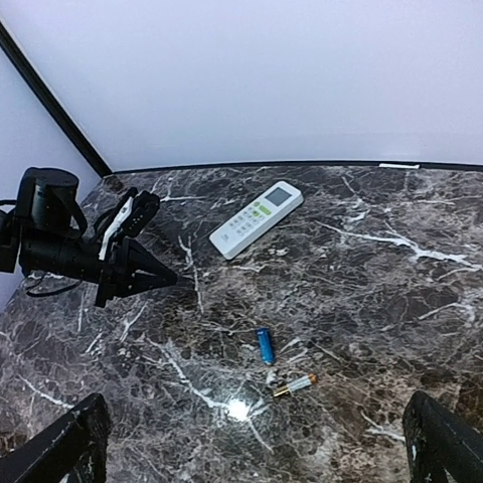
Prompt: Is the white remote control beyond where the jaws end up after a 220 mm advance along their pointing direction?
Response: yes

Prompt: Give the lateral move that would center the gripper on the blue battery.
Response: right by 7 mm

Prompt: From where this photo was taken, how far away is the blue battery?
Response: 360 mm

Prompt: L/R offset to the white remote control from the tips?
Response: right by 3 mm

